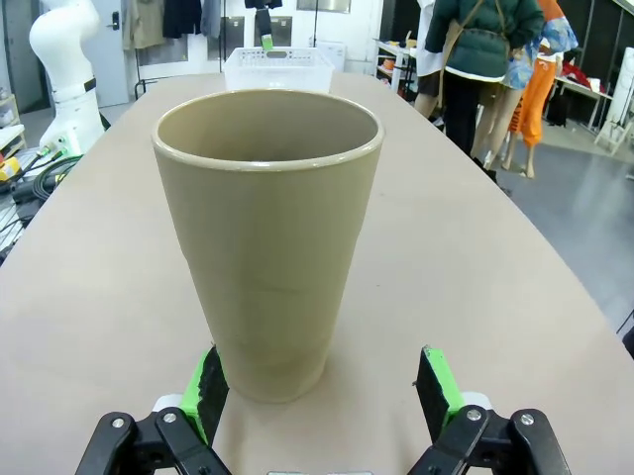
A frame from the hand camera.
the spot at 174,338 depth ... 23.6 cm
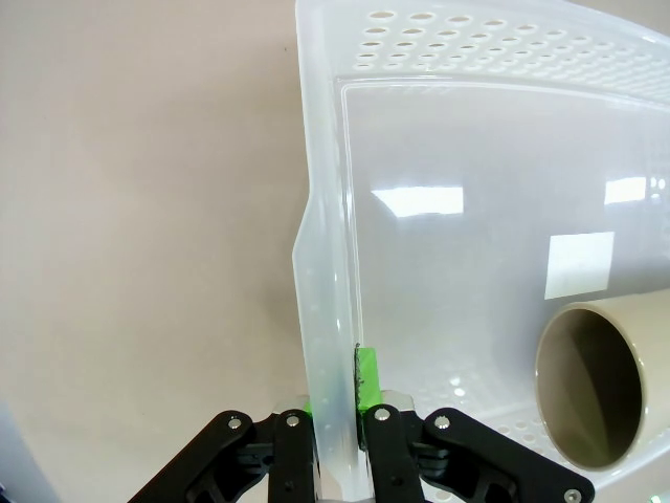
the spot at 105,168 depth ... 18.9 cm
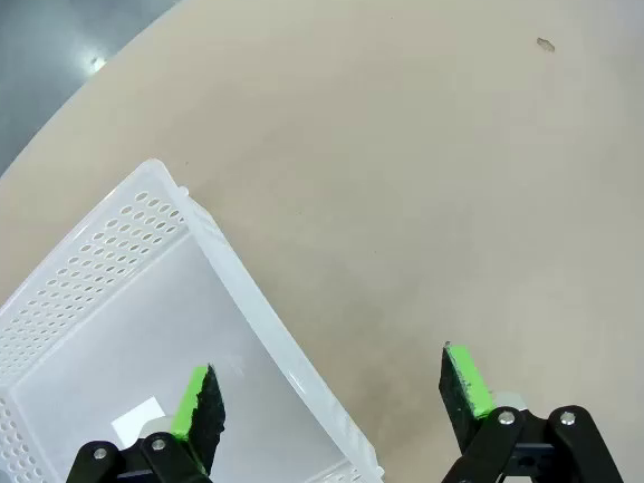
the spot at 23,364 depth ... 26.1 cm
